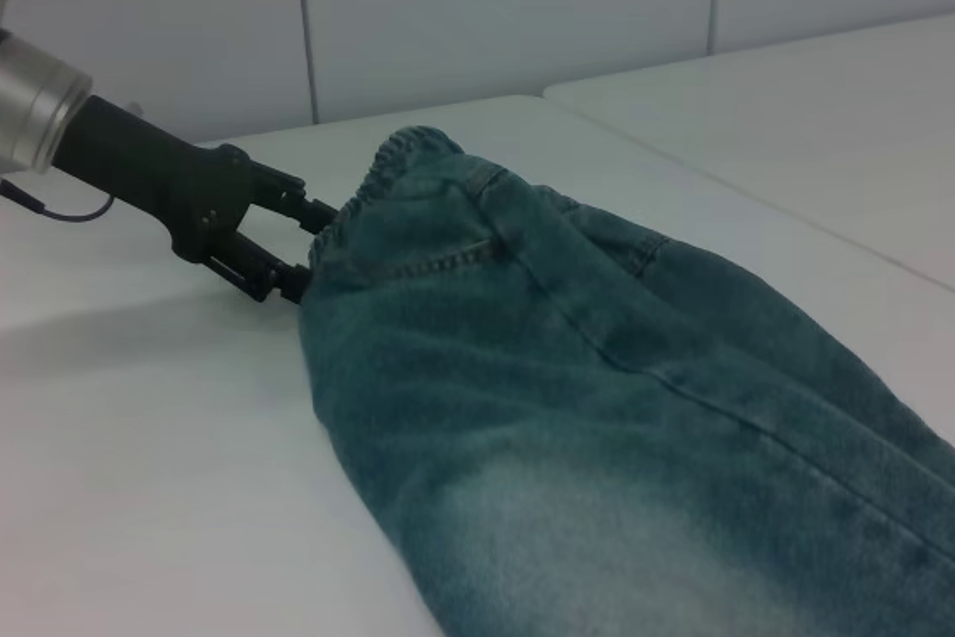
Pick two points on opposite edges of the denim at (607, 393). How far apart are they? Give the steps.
True size ≈ 24.1 cm
Edge pixels: (313, 393), (889, 393)
Apparent size = 889 - 313 = 576 px
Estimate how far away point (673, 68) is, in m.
0.972
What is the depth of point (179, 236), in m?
0.534
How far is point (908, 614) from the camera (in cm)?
31.5
